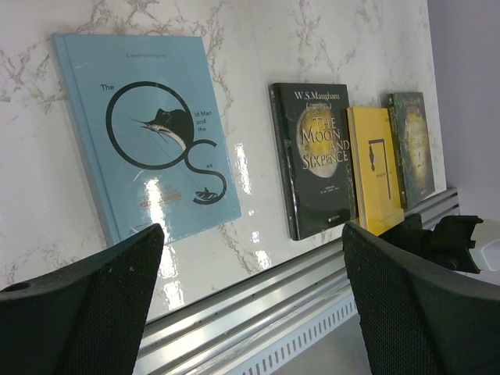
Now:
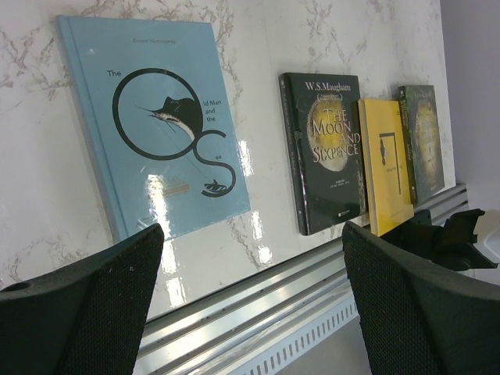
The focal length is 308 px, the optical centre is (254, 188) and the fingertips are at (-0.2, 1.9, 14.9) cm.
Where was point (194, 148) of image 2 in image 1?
[186, 158]
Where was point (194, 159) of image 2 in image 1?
[185, 168]
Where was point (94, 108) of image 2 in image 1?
[88, 121]
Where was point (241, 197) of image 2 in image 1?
[231, 204]
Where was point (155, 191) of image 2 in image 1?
[147, 200]
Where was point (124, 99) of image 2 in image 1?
[117, 112]
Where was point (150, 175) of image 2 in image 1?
[142, 184]
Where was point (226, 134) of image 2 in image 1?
[217, 144]
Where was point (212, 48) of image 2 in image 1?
[202, 61]
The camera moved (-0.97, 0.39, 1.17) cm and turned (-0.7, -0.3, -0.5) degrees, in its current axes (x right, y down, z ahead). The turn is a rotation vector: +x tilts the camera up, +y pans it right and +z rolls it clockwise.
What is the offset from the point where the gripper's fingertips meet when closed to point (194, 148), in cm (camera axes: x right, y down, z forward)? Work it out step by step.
Match in image 1: (186, 158)
Lens distortion: small
Corrected for the turn = (186, 158) rotated by (0.7, 0.3, 0.5) degrees = (188, 154)
Parallax in x = 188 − 194 = -6 px, too small to triangulate
Depth by eye ≈ 32.3 cm
Right of the camera = (x − centre x) × depth ÷ focal length = (194 − 254) × 32.3 ÷ 308 = -6.3 cm
Down from the camera = (y − centre y) × depth ÷ focal length = (148 − 188) × 32.3 ÷ 308 = -4.2 cm
Offset = (right, down, depth) − fingertips = (-6.3, -4.2, 32.3) − (-0.2, 1.9, 14.9) = (-6.1, -6.1, 17.4) cm
Between the fingers? no
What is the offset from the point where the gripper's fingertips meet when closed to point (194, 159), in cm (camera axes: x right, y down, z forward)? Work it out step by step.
Match in image 1: (185, 168)
Lens distortion: small
Corrected for the turn = (185, 168) rotated by (0.7, 0.3, 0.5) degrees = (187, 164)
Parallax in x = 187 − 194 = -7 px, too small to triangulate
Depth by eye ≈ 32.3 cm
Right of the camera = (x − centre x) × depth ÷ focal length = (194 − 254) × 32.3 ÷ 308 = -6.3 cm
Down from the camera = (y − centre y) × depth ÷ focal length = (159 − 188) × 32.3 ÷ 308 = -3.0 cm
Offset = (right, down, depth) − fingertips = (-6.3, -3.0, 32.3) − (-0.2, 1.9, 14.9) = (-6.1, -4.9, 17.4) cm
Between the fingers? no
